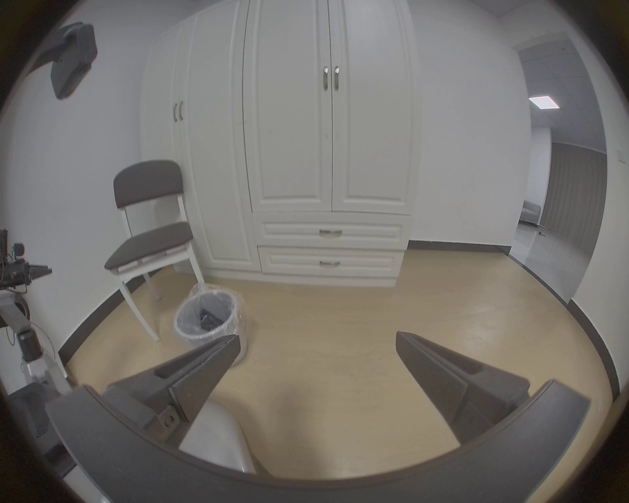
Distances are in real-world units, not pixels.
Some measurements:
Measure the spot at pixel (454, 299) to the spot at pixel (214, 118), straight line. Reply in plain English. Measured point to point, the spot at pixel (454, 299) and the spot at pixel (214, 118) are 162.5 cm apart.
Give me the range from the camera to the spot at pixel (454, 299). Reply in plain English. The spot at pixel (454, 299) appears at a camera distance of 82.3 cm.
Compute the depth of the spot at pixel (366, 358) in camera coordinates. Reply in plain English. In camera coordinates, the spot at pixel (366, 358) has a depth of 58.2 cm.
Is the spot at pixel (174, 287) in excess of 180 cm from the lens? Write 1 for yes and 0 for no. 0
